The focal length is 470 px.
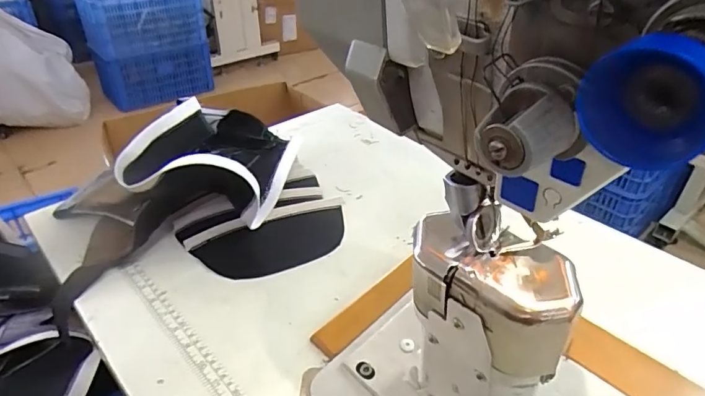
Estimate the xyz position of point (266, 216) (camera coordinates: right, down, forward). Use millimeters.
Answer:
(-103, 22, 562)

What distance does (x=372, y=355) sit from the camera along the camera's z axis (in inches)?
16.05

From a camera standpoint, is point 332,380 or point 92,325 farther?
point 92,325

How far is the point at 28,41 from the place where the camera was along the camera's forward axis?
83.94 inches

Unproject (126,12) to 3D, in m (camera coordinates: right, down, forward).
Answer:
(-1.155, -0.952, 2.390)

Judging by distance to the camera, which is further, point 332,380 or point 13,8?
point 13,8

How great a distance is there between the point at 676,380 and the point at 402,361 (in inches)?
8.65

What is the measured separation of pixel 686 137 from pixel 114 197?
23.71 inches

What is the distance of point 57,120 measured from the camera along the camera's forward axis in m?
2.263

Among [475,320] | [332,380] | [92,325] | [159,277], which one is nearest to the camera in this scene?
[475,320]

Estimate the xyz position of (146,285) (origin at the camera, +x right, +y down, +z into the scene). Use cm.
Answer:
(-21.7, 9.3, 49.3)

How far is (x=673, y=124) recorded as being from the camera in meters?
0.083

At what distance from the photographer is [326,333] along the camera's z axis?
0.437 m

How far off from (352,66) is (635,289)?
0.427m

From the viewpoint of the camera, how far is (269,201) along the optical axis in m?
0.580

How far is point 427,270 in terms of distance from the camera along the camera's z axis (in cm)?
26.5

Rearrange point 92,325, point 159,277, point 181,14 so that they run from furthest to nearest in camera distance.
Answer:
point 181,14 → point 159,277 → point 92,325

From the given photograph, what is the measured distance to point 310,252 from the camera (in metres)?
0.536

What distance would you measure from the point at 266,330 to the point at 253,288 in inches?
2.46

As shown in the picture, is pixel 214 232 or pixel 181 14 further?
pixel 181 14

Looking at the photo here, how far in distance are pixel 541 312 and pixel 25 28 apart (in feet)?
8.742

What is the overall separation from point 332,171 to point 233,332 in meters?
0.303

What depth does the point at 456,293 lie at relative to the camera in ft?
0.857
